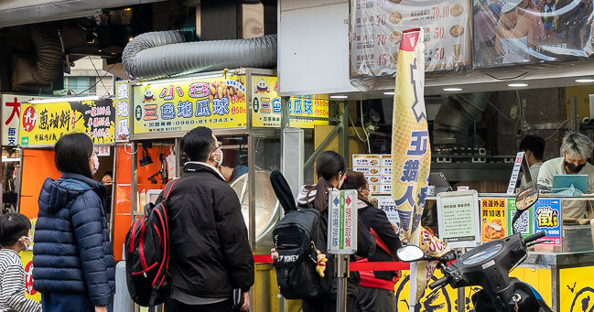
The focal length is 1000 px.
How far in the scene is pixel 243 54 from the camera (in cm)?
1031

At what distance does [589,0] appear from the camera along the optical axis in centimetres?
781

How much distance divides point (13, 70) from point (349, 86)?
20.1ft

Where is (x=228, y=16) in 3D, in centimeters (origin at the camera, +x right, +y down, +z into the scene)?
(-76, -154, 1110)

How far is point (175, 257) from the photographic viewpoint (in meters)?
6.99

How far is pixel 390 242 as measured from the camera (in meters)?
7.72

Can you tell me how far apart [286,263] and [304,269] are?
0.14 metres

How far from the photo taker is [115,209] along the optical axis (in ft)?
39.0

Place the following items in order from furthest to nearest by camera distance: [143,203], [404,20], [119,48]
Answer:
[119,48] → [143,203] → [404,20]

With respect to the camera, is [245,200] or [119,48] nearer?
[245,200]

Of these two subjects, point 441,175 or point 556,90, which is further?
point 556,90

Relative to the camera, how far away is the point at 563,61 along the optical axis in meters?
7.97

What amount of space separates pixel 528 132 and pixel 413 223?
543 centimetres

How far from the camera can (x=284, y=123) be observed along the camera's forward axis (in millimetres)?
10109

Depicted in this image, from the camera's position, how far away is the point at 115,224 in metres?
11.8

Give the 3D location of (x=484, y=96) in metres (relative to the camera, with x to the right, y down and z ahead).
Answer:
(2.22, -0.70, 11.82)

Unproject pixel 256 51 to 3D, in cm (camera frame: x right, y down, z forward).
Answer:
(-41, -107, 1031)

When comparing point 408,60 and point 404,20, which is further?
point 404,20

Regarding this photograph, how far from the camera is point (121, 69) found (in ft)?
54.5

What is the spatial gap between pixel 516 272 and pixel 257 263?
275 cm

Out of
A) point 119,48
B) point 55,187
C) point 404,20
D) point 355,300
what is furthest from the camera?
point 119,48

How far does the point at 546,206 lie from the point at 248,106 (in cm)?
314

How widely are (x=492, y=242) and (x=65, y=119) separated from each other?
7421 mm
